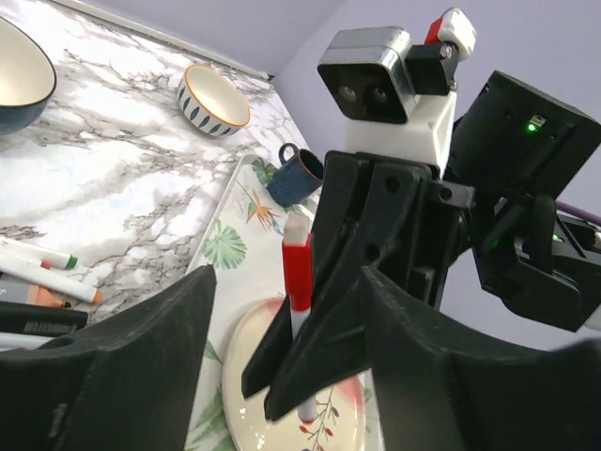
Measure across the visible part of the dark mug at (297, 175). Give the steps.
Real size ≈ 9.4 cm
Edge pixels: (287, 207), (306, 150)
Apparent size = √((306 - 287)² + (207 - 150)²) = 60 px
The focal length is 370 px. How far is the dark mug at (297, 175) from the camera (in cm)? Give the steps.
Distance = focal length × real size / apparent size = 370 × 9.4 / 60 = 58.0 cm
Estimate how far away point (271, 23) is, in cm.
73.6
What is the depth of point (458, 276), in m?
0.70
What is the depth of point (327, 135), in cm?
83.1
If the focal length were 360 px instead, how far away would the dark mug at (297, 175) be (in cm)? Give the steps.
Distance = focal length × real size / apparent size = 360 × 9.4 / 60 = 56.4 cm
